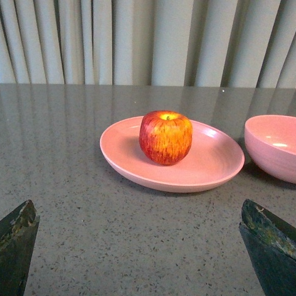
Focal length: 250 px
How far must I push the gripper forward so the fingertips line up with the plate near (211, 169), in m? Approx. 0.195 m.
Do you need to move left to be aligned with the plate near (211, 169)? No.
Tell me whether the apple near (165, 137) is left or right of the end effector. Right.
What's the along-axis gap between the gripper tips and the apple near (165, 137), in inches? Approx. 7.5 in.
